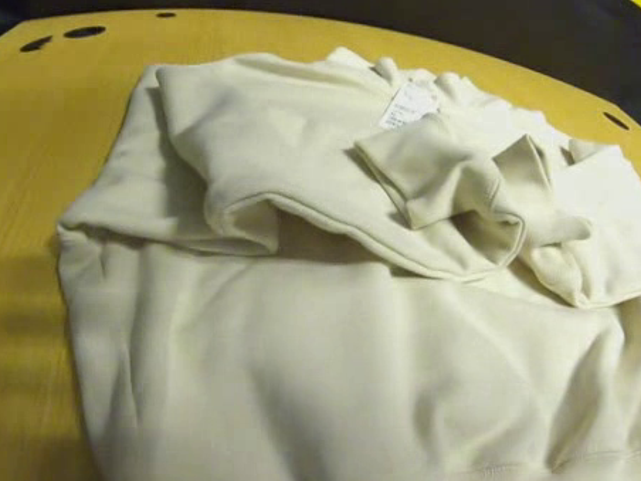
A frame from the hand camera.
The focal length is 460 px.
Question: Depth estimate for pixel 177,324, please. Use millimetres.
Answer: 173 mm

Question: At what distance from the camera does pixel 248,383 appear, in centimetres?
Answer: 16 cm

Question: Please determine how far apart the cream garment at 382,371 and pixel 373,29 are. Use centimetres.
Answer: 67 cm

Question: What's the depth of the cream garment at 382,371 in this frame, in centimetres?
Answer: 17 cm

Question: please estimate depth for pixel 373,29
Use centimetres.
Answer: 66 cm

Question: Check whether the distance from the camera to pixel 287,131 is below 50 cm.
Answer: yes

